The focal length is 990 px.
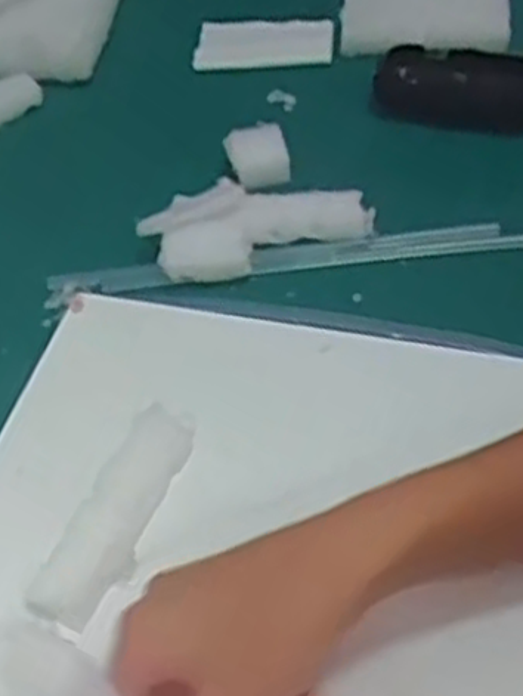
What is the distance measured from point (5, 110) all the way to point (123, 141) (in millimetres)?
84

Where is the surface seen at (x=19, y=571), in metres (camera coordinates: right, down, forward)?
(-0.112, 0.103, 0.453)

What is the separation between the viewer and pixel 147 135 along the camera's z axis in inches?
29.06

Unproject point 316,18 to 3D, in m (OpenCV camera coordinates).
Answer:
(0.042, -0.241, 0.778)

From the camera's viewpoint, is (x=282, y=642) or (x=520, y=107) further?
(x=520, y=107)

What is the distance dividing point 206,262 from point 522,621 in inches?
11.10

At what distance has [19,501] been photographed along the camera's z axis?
48.5 cm

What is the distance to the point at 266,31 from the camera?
0.786 metres

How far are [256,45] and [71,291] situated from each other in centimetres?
28.4

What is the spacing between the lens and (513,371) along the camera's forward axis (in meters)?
0.517

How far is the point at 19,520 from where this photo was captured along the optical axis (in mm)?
475

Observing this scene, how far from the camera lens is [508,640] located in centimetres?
41.0

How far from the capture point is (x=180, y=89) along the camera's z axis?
2.444 feet

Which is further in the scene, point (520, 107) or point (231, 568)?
point (520, 107)

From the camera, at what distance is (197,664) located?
35.4cm

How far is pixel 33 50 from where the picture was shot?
754 millimetres

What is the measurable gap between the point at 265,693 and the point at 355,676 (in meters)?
0.059

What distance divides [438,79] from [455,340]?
0.773 feet

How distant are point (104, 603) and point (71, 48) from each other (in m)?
0.454

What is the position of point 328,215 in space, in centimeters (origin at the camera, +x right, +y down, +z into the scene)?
(4.0, -7.7, 60.7)
